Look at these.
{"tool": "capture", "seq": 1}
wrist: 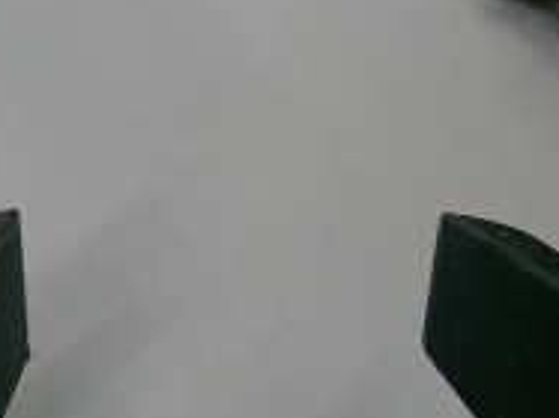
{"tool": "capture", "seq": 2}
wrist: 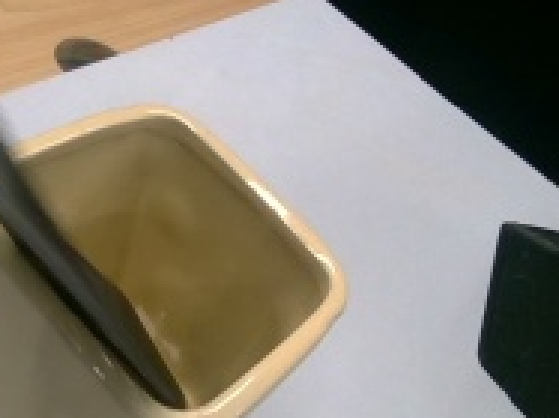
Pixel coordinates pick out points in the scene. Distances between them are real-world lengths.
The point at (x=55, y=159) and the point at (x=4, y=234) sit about 37 millimetres from each other.
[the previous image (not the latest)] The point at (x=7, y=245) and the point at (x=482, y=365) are 70 millimetres apart.
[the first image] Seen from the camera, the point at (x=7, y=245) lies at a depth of 89 millimetres.
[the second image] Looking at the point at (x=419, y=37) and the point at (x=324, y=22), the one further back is the point at (x=419, y=37).
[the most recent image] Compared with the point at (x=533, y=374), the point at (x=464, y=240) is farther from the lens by 343 millimetres.
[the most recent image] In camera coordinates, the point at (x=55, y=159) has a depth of 165 millimetres.
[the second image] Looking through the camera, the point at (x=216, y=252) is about 206 millimetres away.
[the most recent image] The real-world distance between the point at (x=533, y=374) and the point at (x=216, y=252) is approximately 122 millimetres.
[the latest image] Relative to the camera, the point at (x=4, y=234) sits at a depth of 133 millimetres.
